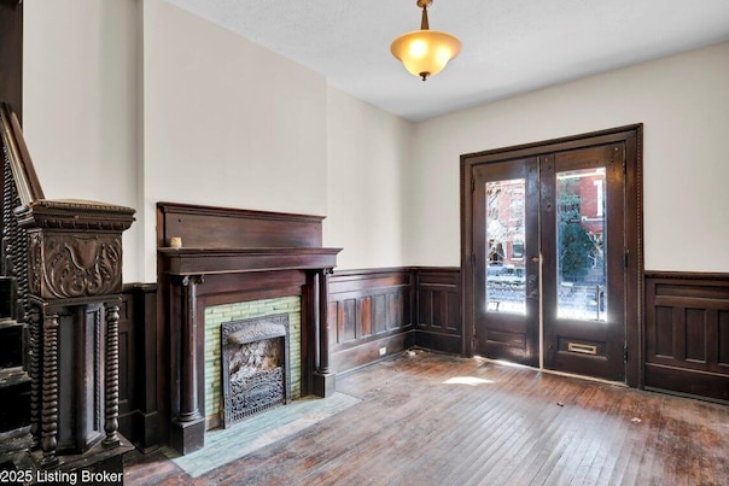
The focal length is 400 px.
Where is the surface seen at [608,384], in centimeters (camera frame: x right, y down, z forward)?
(251, 145, 406)

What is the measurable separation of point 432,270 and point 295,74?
300 cm

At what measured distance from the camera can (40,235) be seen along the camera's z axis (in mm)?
1307

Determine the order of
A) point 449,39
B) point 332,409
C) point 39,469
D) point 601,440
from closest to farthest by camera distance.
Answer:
point 39,469, point 449,39, point 601,440, point 332,409

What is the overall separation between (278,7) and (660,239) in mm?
4003

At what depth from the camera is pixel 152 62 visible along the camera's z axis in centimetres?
290

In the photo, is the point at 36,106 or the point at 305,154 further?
the point at 305,154

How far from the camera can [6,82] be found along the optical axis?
2208 mm

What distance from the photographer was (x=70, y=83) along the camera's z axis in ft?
8.65

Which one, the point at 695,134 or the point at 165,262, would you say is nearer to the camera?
the point at 165,262

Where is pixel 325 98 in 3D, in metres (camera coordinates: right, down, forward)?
(-0.41, -1.53, 4.23)

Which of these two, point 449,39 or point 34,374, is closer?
point 34,374

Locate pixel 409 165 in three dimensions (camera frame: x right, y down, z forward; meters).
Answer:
(0.65, -1.11, 5.72)

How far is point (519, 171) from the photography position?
469 cm

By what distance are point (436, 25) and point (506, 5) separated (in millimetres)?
555

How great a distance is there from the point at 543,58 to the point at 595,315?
8.74 feet

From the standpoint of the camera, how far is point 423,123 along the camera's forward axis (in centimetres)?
563

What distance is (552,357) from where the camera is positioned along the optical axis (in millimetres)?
4455

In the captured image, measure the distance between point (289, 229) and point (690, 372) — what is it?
3964 millimetres

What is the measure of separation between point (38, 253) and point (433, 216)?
461 centimetres

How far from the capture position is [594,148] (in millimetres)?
4175

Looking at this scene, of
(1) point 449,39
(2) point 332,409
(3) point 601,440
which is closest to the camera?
(1) point 449,39

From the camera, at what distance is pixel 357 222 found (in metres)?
4.85
